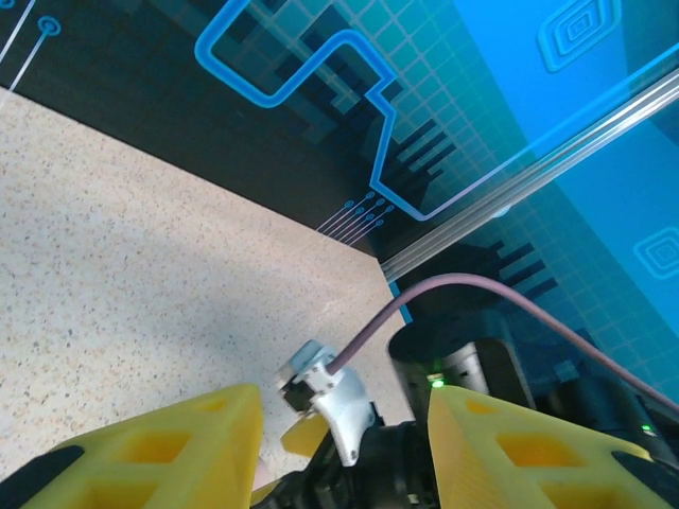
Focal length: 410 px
Measured from the camera, is point (310, 288) farther than point (550, 165)?
=> No
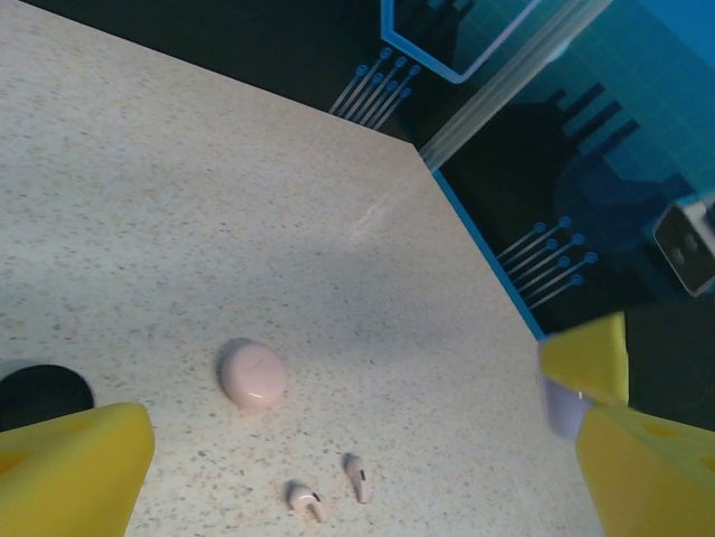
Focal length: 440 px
Measured from the camera, is point (597, 220) farther than point (31, 222)?
=> Yes
